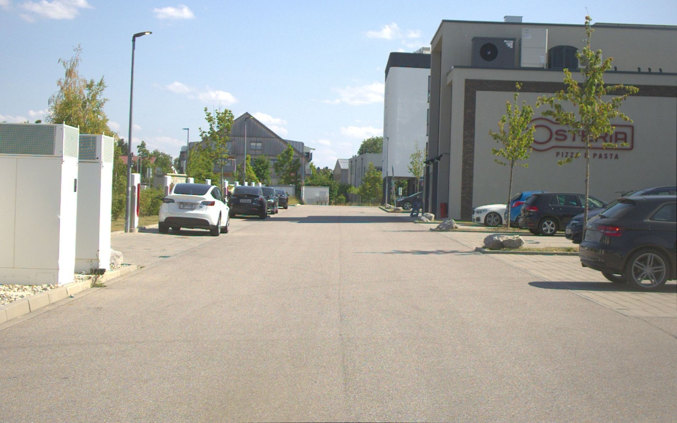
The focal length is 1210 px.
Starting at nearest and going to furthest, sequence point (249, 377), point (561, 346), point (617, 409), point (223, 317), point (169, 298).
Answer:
1. point (617, 409)
2. point (249, 377)
3. point (561, 346)
4. point (223, 317)
5. point (169, 298)

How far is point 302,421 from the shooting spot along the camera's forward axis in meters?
7.95

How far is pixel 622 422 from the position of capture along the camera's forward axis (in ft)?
26.6

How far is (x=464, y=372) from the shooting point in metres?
10.1

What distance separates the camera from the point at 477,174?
178 feet

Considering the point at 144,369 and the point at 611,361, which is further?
the point at 611,361

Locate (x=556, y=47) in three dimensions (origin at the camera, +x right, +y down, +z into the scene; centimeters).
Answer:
(1018, -735, 5595)

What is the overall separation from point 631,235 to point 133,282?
305 inches

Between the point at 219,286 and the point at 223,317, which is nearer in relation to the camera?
the point at 223,317

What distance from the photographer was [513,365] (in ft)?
33.9

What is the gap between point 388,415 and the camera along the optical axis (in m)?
8.28

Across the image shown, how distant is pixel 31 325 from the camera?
43.6 ft

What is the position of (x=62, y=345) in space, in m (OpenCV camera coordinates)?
(-2.64, 1.32, 11.64)

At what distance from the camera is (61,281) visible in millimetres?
16706

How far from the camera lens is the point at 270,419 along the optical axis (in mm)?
7968

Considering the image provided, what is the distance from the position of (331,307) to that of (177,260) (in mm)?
10712

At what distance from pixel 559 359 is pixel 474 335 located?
1626 millimetres

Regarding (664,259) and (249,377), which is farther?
(664,259)

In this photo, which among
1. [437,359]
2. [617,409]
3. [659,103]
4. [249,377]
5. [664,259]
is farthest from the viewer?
[659,103]

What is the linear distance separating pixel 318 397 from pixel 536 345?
11.2ft

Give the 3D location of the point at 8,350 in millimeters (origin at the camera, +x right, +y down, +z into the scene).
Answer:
(-3045, 1319, 11214)

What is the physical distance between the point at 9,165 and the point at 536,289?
770cm

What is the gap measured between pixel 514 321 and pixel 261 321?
282cm
